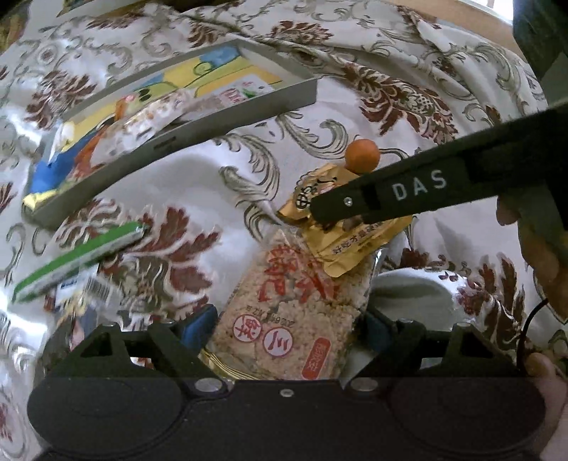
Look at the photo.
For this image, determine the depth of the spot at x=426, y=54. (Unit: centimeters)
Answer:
28.1 cm
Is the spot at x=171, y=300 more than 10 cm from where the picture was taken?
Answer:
yep
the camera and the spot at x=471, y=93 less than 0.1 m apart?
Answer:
nope
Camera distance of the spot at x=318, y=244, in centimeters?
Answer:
14.8 cm
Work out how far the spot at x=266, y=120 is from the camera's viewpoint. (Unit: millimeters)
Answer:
257 mm
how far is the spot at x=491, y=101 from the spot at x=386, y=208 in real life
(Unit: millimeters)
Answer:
352 mm
